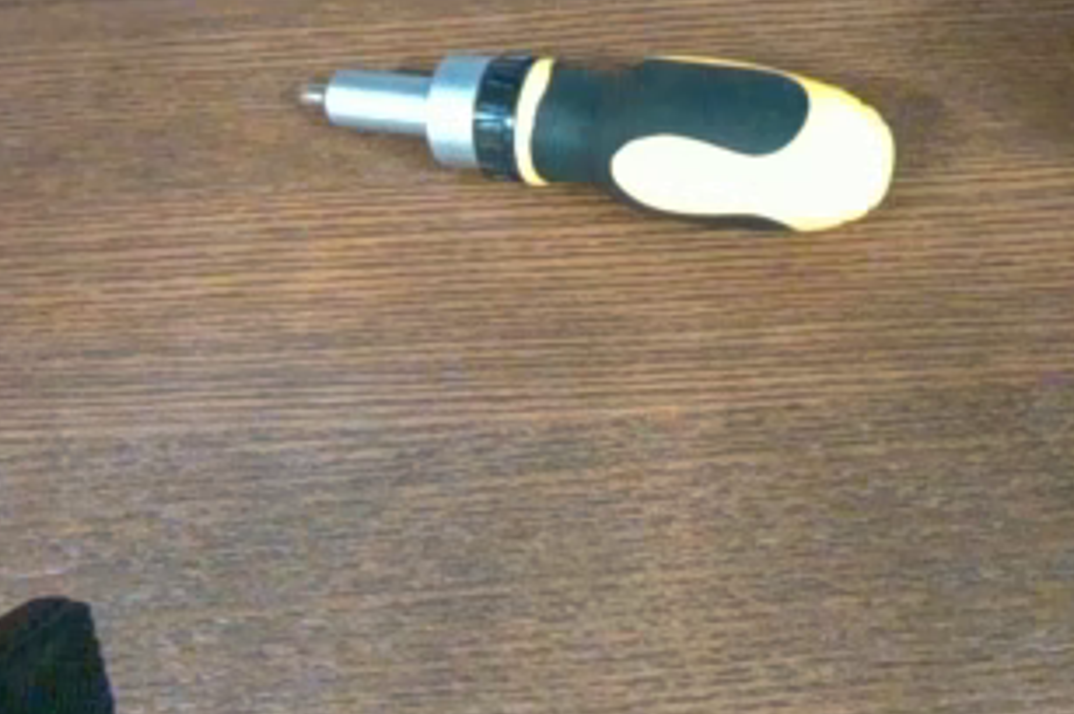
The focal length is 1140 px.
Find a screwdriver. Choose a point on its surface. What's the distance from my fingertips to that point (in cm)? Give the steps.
Where the fingertips would meet: at (637, 656), depth ≈ 9.5 cm
Screwdriver: at (732, 145), depth ≈ 19.6 cm
Ahead = object depth - fingertip depth = 19.6 - 9.5 = 10.1 cm
Right of the fingertips ≈ 1.5 cm
Down from the fingertips ≈ -5.3 cm
Total distance = sqrt(ahead^2 + right^2 + down^2) = sqrt(10.1^2 + 1.5^2 + (-5.3)^2) = 11.5 cm
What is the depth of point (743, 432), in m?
0.20
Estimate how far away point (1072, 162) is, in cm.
22.4
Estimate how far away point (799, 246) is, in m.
0.22
